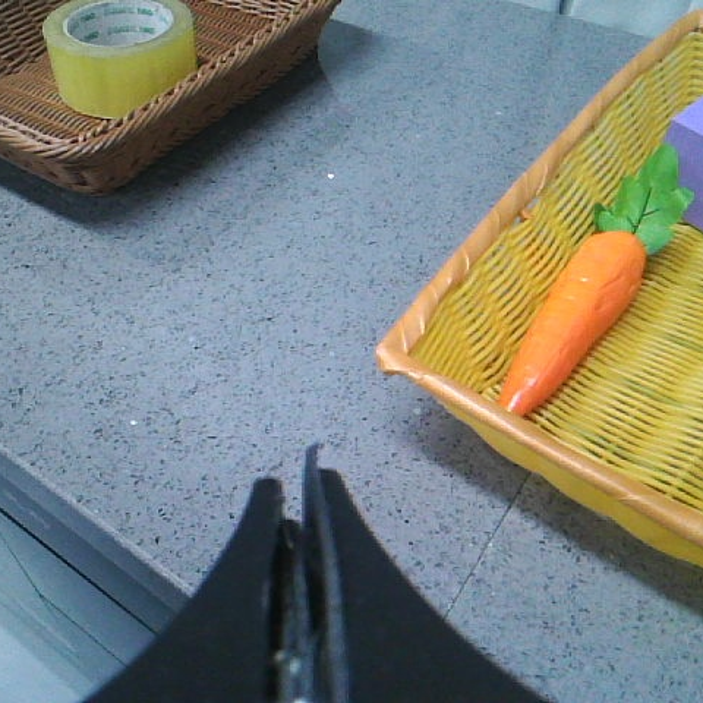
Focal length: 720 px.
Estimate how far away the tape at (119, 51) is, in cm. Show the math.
Actual size ~ 10.4 cm
Opposite edges: (50, 59), (195, 59)
Size in pixels = 195 - 50 = 145 px
Depth = focal length * actual size / size in pixels = 720 * 10.4 / 145 = 51.6 cm
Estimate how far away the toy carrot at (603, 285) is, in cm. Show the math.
Actual size ~ 3.7 cm
Opposite edges: (567, 264), (630, 302)
Size in pixels = sqrt((630 - 567)**2 + (302 - 264)**2) = 74 px
Depth = focal length * actual size / size in pixels = 720 * 3.7 / 74 = 36.0 cm
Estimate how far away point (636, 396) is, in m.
0.367
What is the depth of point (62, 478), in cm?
35.0
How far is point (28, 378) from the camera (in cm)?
39.2
